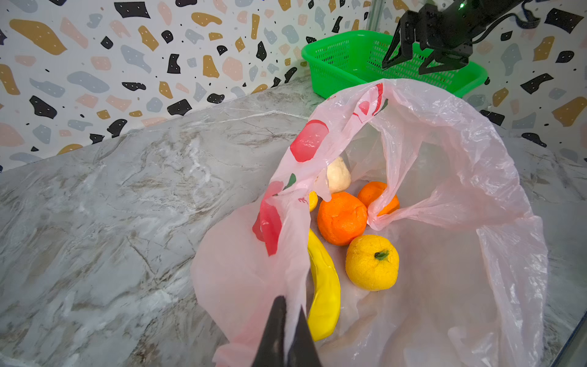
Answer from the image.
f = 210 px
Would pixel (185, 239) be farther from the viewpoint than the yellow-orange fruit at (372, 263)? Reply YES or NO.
YES
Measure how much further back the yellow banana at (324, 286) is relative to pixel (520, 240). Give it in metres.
0.068
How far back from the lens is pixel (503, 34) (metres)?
0.470
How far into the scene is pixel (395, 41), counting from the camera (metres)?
0.373
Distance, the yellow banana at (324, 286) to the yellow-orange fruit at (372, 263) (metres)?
0.061
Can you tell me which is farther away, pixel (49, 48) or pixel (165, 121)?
pixel (165, 121)
